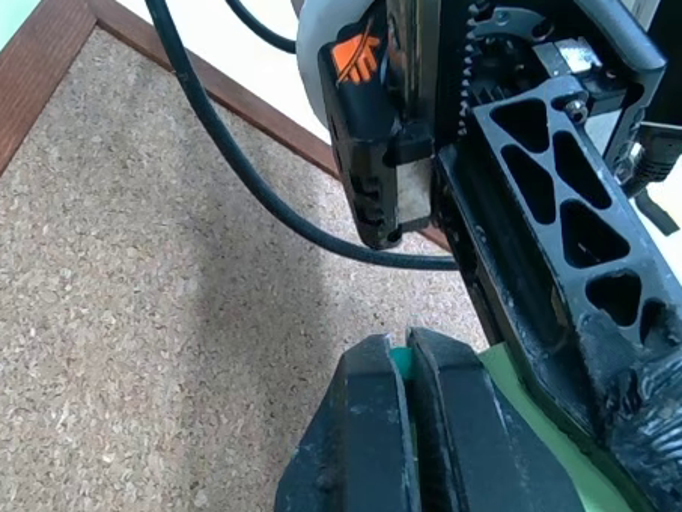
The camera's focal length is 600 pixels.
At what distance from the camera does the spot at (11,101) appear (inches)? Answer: I'd say 7.1 in.
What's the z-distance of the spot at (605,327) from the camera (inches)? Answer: Estimated at 3.1 in.
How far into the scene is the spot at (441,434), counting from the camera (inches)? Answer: Roughly 2.7 in.
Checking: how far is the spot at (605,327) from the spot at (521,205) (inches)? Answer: Close to 0.9 in.
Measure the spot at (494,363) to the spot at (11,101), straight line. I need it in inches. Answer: Best guess: 6.5 in.
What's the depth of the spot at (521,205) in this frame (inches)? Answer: About 3.5 in.
